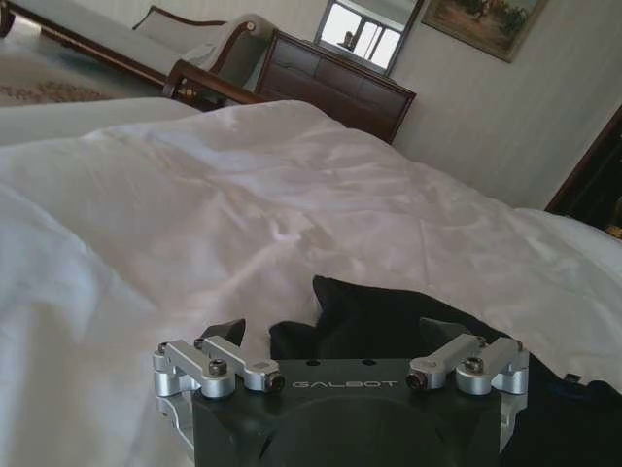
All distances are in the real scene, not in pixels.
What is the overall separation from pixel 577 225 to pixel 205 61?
8.011 ft

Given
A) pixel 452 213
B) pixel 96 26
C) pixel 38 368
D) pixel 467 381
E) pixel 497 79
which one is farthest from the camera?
pixel 497 79

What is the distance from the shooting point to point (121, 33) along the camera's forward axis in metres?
2.88

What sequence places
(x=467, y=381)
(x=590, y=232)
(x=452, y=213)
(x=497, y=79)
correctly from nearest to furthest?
1. (x=467, y=381)
2. (x=452, y=213)
3. (x=590, y=232)
4. (x=497, y=79)

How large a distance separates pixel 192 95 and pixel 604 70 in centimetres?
307.8

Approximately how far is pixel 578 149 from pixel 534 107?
20.50 inches

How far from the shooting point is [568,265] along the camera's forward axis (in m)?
0.90

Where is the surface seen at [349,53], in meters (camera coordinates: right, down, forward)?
(0.298, -1.489, 3.080)

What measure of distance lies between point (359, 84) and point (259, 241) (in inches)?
103.36

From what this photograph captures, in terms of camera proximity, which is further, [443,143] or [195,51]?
[443,143]

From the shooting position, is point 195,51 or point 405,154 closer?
point 195,51

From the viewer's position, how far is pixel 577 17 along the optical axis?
2806mm

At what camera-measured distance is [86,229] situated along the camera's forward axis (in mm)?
284

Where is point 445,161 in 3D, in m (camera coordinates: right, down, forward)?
(1.148, -0.665, 3.305)

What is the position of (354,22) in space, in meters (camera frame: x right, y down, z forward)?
(0.328, -1.686, 2.993)

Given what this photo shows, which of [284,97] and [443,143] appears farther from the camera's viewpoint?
[443,143]

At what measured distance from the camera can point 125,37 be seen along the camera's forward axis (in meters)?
2.83

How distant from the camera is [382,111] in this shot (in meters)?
2.81

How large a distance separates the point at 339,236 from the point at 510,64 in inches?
125.06

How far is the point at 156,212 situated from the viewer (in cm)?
35.9

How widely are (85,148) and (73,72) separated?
2972mm

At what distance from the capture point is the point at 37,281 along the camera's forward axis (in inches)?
9.23

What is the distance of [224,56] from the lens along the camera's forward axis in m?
2.59
